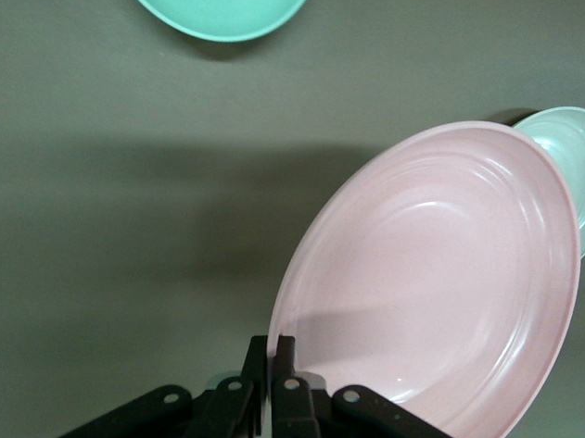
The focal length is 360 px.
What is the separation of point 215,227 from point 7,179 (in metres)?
0.161

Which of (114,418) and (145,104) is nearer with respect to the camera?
(114,418)

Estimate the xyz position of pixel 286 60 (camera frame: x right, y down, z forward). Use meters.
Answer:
(-0.005, -0.130, 0.294)

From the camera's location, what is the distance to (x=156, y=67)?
27.4 cm

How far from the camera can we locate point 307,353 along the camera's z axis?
16.7 centimetres

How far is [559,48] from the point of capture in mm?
346

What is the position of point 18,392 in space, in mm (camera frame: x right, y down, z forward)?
(-250, 158, 325)

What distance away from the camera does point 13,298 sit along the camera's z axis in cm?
30.0

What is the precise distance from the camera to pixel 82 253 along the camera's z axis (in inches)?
11.89

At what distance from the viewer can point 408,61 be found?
1.039 feet

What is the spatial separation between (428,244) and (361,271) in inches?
1.49

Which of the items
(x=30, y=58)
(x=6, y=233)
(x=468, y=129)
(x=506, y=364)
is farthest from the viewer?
(x=6, y=233)

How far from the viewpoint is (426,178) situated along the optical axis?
163 millimetres

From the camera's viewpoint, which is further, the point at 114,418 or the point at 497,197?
the point at 497,197

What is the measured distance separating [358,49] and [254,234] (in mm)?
185

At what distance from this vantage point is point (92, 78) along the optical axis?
0.267m

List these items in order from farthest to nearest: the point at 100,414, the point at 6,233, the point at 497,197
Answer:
the point at 100,414
the point at 6,233
the point at 497,197

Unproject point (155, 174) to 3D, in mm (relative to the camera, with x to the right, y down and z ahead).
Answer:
(-114, -37, 297)

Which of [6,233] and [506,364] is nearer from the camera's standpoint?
[506,364]

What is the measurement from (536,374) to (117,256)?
1.033ft

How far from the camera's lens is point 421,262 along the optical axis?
0.581 feet

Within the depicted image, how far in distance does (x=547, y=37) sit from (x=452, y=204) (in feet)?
0.944

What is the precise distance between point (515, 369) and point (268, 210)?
8.54 inches
